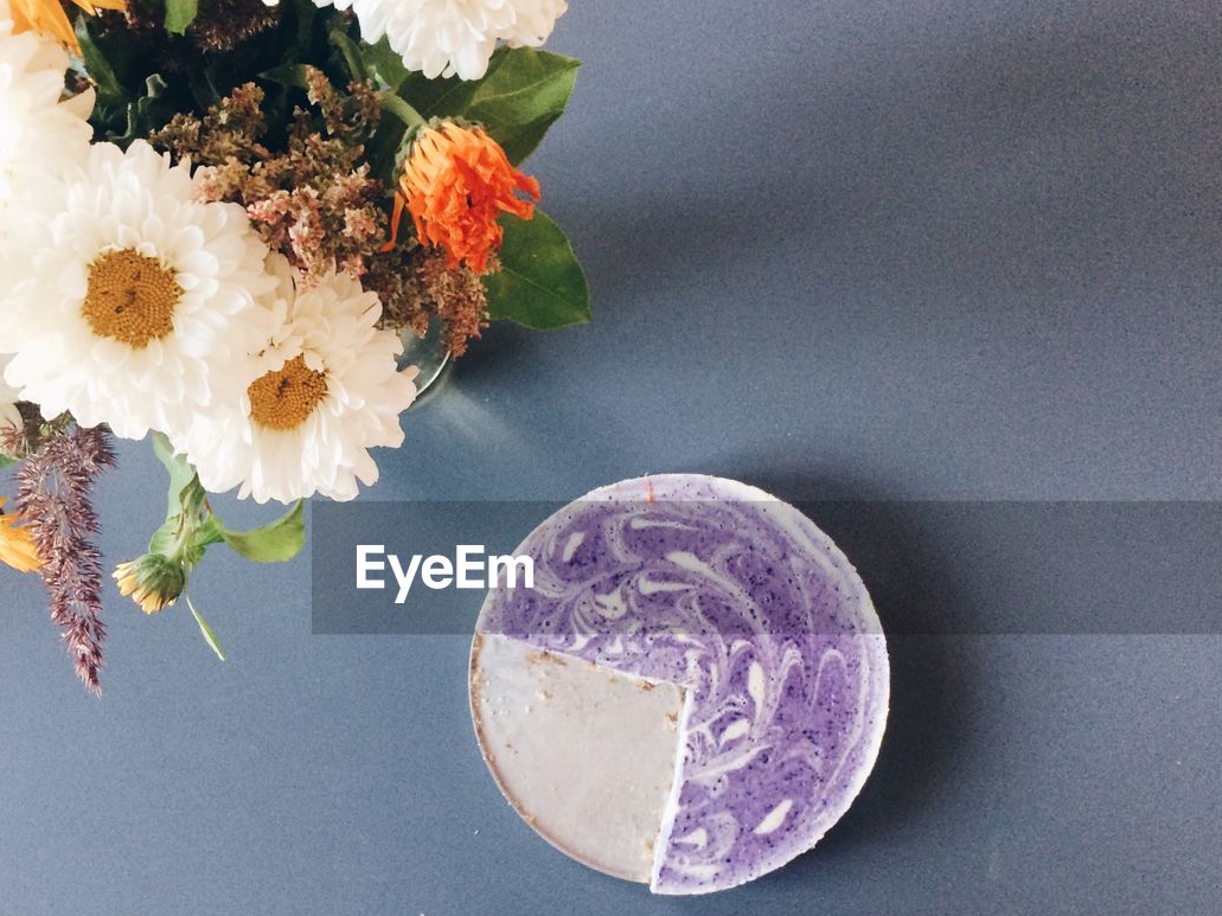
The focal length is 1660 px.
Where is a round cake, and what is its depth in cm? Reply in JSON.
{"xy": [680, 681], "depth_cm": 77.3}
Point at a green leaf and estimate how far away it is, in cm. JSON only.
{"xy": [492, 96], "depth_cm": 61.7}
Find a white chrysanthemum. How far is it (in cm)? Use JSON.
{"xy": [122, 294], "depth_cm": 51.1}
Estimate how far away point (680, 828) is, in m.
0.761
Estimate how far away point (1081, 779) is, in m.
0.789
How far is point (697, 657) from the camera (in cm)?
77.4
